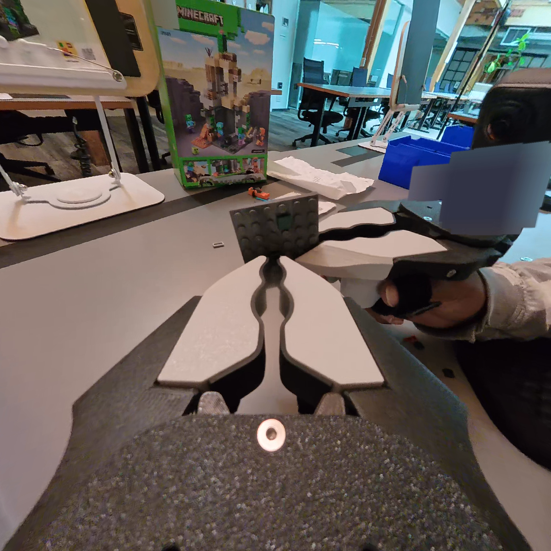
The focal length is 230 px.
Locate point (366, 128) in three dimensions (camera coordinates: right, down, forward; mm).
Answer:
(1886, -3044, 4784)

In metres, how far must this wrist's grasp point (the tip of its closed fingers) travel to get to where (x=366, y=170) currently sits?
0.747

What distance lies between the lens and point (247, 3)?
4047 mm

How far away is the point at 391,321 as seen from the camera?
21.0cm

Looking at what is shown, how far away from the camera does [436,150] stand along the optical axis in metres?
0.721

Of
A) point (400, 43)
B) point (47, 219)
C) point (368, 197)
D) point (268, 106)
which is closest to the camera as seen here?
point (47, 219)

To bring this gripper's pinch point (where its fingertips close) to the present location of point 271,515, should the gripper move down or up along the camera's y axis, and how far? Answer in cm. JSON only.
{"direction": "down", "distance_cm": 5.0}

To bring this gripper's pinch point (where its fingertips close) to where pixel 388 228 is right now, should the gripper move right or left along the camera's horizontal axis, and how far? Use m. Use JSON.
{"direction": "right", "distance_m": 0.082}

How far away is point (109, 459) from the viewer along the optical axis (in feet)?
0.157

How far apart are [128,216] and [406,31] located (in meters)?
1.015

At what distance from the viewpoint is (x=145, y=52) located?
35.2cm

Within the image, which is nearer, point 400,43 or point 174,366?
point 174,366

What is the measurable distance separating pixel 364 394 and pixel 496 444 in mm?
232

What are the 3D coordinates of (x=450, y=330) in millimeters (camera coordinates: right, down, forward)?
(160, 50, 211)

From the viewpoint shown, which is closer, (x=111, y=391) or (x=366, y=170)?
(x=111, y=391)

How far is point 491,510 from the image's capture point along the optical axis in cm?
4.3

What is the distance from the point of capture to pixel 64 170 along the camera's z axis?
2.036 metres

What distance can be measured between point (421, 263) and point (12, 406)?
0.987ft

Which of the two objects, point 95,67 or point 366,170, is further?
point 366,170

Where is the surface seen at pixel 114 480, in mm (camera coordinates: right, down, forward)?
(-30, 38, 42)

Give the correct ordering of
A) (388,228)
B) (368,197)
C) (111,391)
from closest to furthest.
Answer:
(111,391), (388,228), (368,197)

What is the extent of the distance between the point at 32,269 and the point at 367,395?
1.239ft

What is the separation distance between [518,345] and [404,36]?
3.224 ft

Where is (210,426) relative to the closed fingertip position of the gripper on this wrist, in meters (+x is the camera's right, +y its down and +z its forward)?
(-0.013, 0.042, -0.094)

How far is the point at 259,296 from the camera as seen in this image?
0.321 feet

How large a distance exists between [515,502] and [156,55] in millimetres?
650

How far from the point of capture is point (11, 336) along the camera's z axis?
0.211 meters
